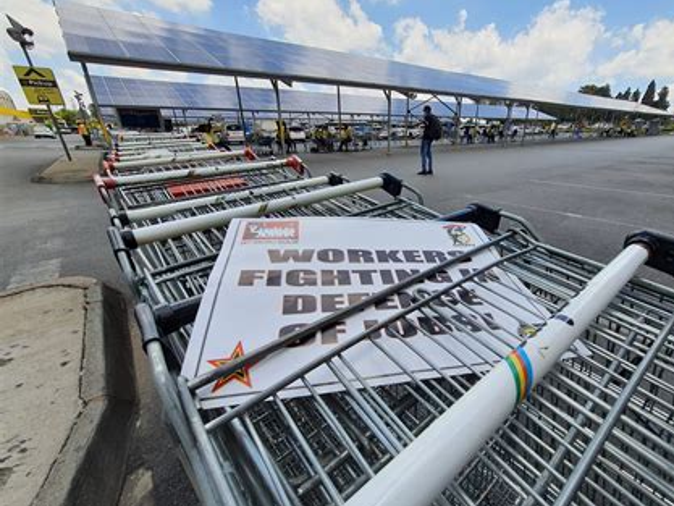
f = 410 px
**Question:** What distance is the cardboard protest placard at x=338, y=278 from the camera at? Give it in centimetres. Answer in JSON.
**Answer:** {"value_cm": 63.1}

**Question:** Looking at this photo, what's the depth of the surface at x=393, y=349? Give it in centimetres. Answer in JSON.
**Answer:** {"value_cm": 52.9}

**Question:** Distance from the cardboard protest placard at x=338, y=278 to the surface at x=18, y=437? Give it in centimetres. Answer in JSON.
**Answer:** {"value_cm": 78.1}

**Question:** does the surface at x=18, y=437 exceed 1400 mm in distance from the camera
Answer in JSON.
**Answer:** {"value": false}

